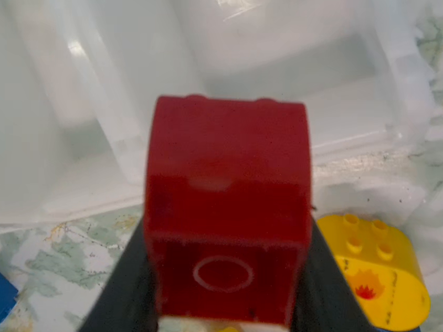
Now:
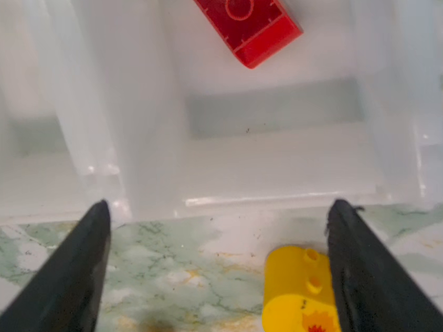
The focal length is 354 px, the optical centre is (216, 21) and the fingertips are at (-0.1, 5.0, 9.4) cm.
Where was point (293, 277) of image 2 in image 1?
[334, 240]
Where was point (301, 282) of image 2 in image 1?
[342, 244]
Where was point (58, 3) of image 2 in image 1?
[76, 3]
